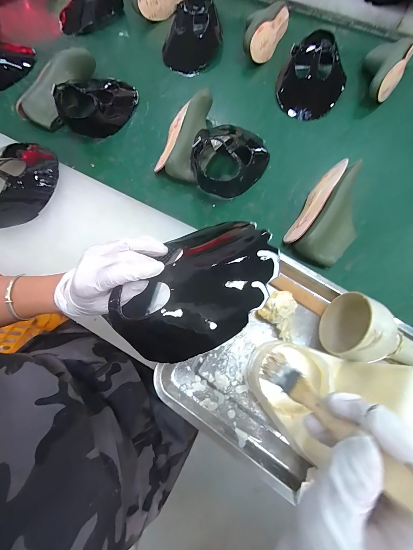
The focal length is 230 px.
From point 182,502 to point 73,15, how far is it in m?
1.884

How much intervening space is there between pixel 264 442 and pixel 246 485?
95.9cm

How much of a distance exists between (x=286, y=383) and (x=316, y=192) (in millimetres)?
399

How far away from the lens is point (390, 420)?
0.388 feet

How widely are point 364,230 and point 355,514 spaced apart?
48.6cm

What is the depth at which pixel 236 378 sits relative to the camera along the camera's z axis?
349 mm

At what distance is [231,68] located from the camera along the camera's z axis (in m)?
0.648

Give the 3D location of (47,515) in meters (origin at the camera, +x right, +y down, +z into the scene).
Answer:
(-0.119, 0.180, 0.174)

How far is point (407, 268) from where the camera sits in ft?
1.505

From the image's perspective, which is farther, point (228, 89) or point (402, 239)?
point (228, 89)

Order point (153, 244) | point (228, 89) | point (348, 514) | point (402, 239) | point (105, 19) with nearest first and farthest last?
point (348, 514) < point (153, 244) < point (402, 239) < point (228, 89) < point (105, 19)

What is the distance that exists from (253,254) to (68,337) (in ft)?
1.397

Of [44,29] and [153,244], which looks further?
[44,29]

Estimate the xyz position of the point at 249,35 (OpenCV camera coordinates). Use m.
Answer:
(0.108, -0.599, 0.581)

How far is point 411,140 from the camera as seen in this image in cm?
56.4

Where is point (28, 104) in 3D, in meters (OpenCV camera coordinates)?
(-0.443, -0.426, 0.580)

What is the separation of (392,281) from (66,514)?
0.572 meters

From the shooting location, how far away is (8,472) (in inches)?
7.03

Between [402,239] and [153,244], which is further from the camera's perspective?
[402,239]

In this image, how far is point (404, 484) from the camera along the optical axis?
4.30 inches

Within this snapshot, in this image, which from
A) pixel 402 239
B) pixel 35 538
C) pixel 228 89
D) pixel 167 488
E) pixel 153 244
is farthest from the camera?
pixel 228 89

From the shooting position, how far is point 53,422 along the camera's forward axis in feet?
0.741

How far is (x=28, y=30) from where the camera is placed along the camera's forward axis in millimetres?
922
